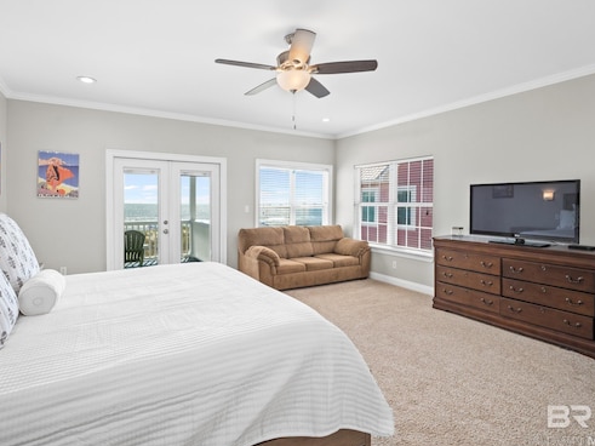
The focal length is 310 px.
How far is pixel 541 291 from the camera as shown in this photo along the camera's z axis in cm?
340

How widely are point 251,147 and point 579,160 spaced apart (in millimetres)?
4177

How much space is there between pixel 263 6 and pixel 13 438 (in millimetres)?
2548

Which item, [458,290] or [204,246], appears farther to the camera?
[204,246]

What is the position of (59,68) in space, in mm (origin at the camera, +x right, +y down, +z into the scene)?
(-2452, -1590, 2902)

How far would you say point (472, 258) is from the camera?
3938 mm

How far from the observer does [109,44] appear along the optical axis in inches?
98.3

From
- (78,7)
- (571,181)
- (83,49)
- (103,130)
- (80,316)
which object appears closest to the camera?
(80,316)

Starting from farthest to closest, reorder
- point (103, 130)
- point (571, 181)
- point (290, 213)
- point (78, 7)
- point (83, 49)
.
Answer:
point (290, 213) → point (103, 130) → point (571, 181) → point (83, 49) → point (78, 7)

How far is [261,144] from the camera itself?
18.0ft

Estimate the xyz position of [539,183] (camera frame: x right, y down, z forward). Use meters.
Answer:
(2.50, -0.42, 3.59)

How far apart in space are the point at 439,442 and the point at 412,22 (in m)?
2.80

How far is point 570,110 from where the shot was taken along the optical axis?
3601mm

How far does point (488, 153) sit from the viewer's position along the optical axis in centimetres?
425

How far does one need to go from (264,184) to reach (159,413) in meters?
4.78

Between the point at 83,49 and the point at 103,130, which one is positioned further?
the point at 103,130

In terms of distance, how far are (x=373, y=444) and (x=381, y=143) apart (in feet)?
15.1

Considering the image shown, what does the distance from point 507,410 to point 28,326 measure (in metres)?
2.83

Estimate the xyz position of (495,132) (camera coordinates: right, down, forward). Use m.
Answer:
(2.40, -1.13, 4.16)

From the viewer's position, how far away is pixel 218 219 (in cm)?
506

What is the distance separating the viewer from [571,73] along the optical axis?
353 centimetres

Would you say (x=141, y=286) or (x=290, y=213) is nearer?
(x=141, y=286)

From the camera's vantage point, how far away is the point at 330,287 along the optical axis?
509 cm
